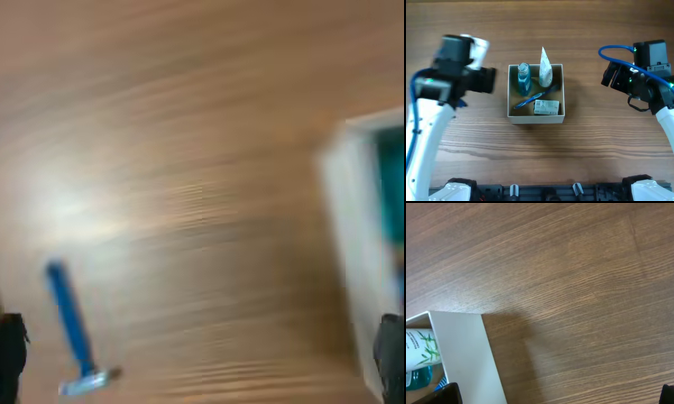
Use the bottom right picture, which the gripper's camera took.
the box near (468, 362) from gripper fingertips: 215 millimeters
